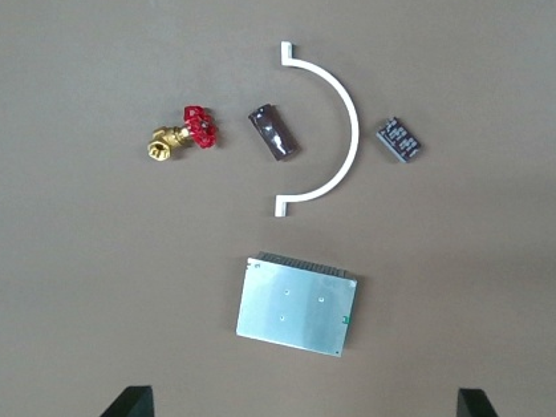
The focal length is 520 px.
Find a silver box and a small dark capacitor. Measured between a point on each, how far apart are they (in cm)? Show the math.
Silver box: at (296, 302), depth ≈ 60.6 cm
Small dark capacitor: at (267, 120), depth ≈ 58.3 cm
Gap in the image plane ≈ 21.2 cm
Depth gap = 60.6 − 58.3 = 2.3 cm
Total distance = √(gap in the image plane² + depth gap²) = √(21.2² + 2.3²) = 21.3 cm
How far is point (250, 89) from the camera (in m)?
0.601
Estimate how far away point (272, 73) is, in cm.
59.6
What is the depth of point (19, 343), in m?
0.680
